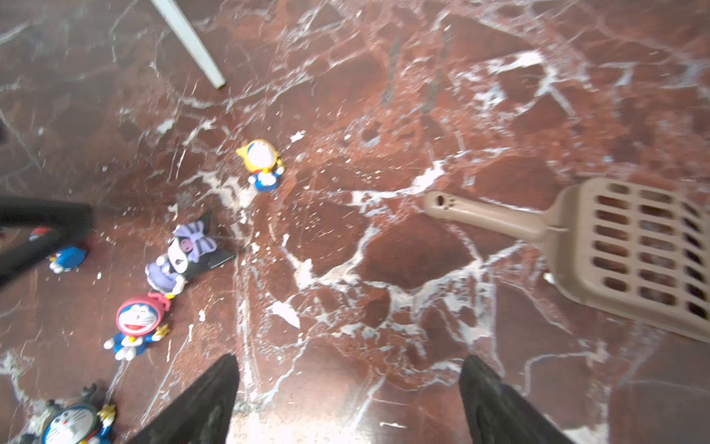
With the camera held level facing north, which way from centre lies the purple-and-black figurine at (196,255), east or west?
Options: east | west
west
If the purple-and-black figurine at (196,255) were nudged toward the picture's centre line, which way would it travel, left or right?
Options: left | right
right
